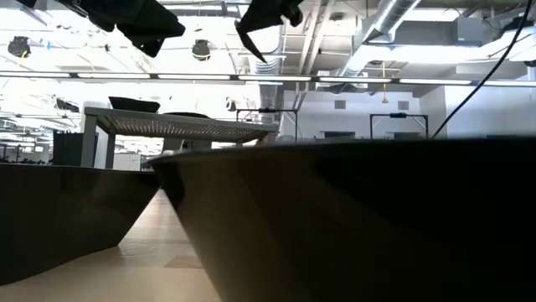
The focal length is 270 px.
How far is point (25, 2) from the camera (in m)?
0.329
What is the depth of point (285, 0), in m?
0.416
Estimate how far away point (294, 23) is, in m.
0.496
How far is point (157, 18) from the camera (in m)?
0.276
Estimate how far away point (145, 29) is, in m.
0.308
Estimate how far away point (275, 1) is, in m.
0.375
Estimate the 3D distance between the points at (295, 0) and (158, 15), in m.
0.231
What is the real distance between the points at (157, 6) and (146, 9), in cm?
1.1
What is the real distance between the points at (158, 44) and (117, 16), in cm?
11.8
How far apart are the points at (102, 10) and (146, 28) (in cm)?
4.7
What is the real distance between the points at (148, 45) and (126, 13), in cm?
12.1
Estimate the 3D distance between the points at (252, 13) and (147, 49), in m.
0.181
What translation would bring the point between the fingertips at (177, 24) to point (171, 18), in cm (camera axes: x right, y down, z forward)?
-0.3, -0.1, -1.2
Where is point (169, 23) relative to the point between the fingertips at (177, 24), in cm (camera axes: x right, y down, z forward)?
-0.5, 0.4, -1.2
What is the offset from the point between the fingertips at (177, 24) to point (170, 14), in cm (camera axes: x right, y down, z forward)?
-0.4, -0.5, -1.2
